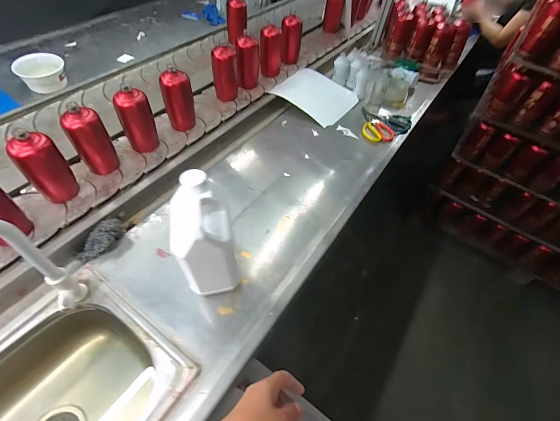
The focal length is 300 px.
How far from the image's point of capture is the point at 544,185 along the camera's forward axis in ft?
3.60

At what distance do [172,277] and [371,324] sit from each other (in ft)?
3.43

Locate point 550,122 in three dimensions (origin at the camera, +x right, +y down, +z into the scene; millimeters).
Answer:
(987, -321, 1057)

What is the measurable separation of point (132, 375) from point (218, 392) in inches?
9.04

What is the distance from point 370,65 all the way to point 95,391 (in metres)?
1.50

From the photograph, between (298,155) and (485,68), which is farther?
(485,68)

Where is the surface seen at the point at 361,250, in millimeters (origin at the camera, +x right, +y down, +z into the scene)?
(421, 203, 1523)

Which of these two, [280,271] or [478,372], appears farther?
[478,372]

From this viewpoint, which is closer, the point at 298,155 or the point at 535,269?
the point at 298,155

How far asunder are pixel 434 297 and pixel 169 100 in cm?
139.6

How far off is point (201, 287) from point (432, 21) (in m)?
1.51

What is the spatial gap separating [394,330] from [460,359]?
0.28m

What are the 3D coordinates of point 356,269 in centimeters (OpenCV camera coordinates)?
(38.3, 29.4, 149.2)

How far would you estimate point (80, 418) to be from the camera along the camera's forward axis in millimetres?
598

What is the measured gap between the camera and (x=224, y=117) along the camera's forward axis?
0.98 m

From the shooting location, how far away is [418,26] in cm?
133.8

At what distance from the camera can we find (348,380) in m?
1.27

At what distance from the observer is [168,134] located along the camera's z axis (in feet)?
3.02

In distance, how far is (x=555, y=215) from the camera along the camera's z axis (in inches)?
46.58

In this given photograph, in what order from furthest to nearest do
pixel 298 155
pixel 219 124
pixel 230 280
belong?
pixel 298 155 → pixel 219 124 → pixel 230 280

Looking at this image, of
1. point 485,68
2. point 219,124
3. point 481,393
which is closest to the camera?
point 219,124

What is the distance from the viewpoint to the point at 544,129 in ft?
3.53

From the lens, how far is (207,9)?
59.97 inches
